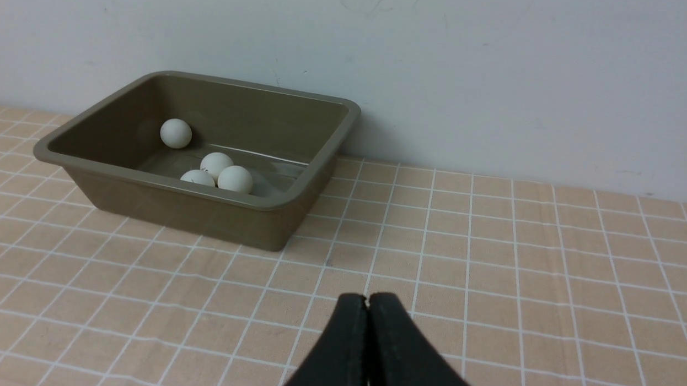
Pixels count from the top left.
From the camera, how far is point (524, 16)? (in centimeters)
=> 51.7
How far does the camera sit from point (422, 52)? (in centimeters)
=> 56.9
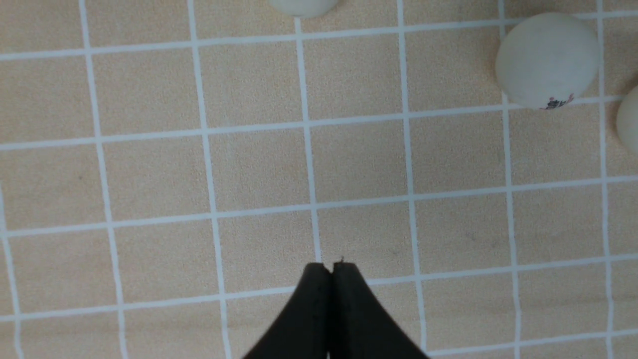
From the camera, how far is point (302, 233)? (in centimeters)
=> 21.1
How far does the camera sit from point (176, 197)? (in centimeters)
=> 20.6
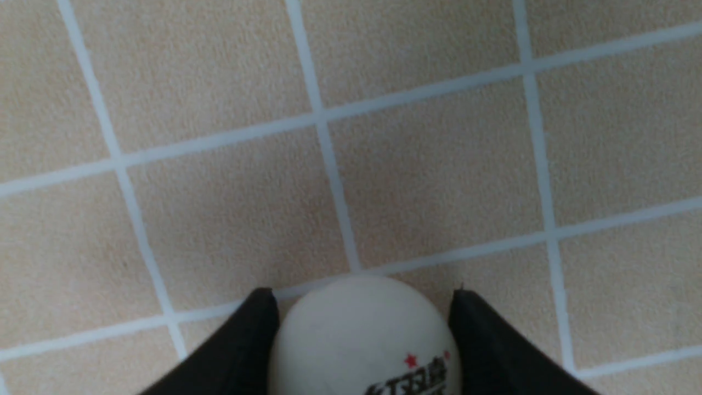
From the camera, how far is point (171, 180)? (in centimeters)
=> 11.4
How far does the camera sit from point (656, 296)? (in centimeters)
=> 12.2
